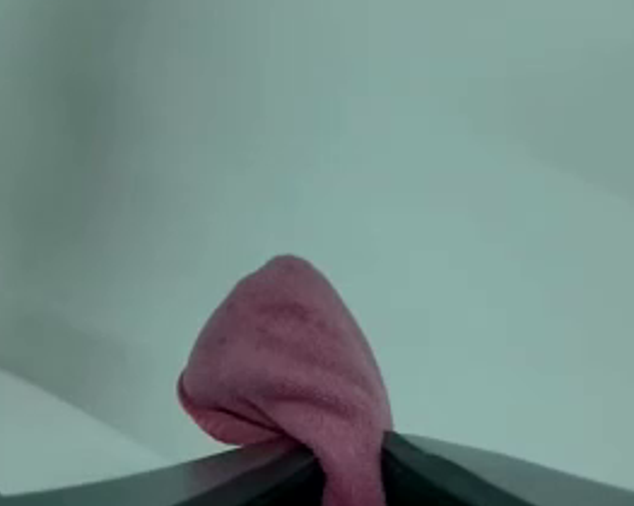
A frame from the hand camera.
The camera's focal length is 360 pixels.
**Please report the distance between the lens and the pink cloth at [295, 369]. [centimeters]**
10.0

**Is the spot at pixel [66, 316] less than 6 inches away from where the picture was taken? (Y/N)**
N

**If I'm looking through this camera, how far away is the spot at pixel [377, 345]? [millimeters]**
279

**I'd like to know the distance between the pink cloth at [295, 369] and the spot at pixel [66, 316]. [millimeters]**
372

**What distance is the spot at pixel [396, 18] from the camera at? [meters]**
0.212

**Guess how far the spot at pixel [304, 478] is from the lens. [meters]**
0.083

